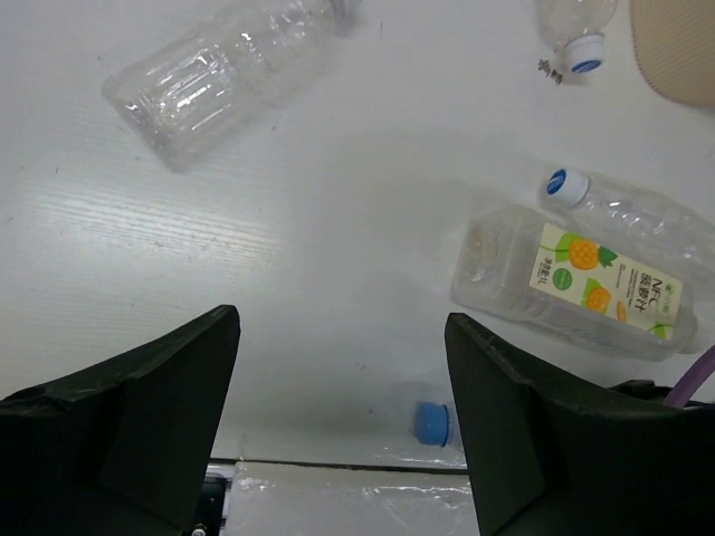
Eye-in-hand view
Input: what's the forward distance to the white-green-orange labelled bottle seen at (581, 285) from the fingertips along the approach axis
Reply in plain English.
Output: Something like 12 centimetres.
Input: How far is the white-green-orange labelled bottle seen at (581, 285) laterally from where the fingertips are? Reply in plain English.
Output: 17 centimetres right, roughly.
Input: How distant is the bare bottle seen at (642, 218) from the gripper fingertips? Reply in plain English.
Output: Something like 42 centimetres.
